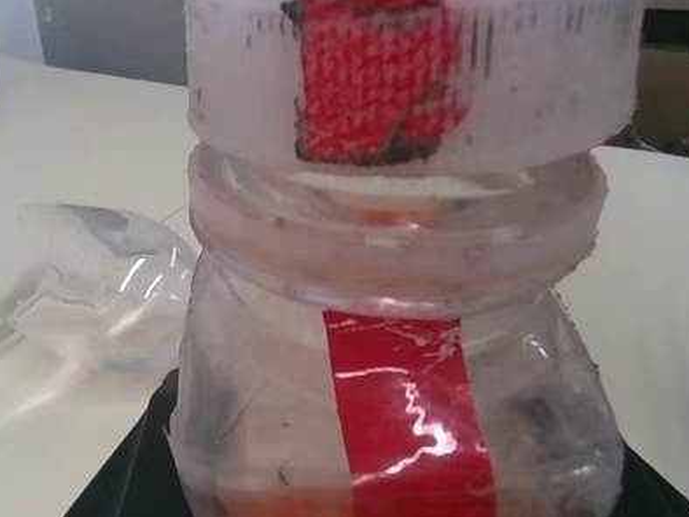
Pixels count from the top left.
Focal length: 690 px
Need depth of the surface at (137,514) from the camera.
Around 5.9 centimetres.
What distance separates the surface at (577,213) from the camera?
Around 6.3 centimetres.
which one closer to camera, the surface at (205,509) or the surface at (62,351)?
The surface at (205,509).
